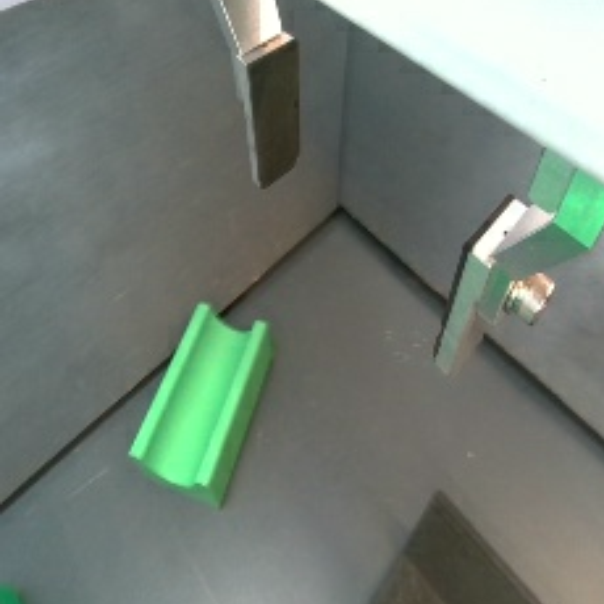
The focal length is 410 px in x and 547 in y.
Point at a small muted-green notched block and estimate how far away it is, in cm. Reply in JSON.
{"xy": [203, 400], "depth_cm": 30.4}
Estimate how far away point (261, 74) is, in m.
0.144
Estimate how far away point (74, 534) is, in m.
0.278
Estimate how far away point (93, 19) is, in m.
0.297
